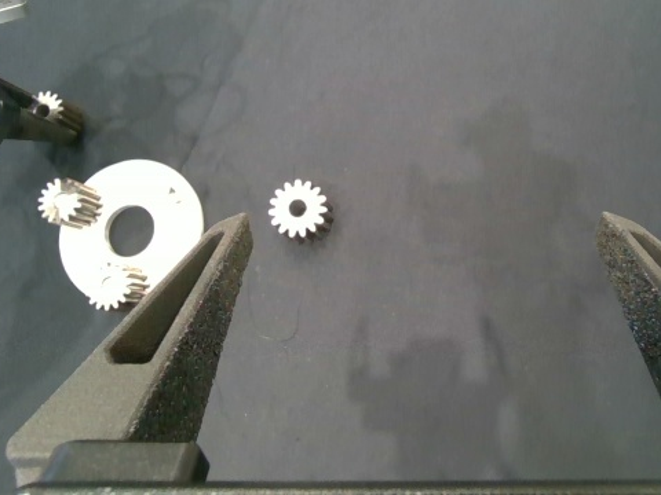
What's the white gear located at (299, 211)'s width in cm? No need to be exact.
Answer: 5
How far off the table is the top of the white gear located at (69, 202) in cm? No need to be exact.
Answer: 4
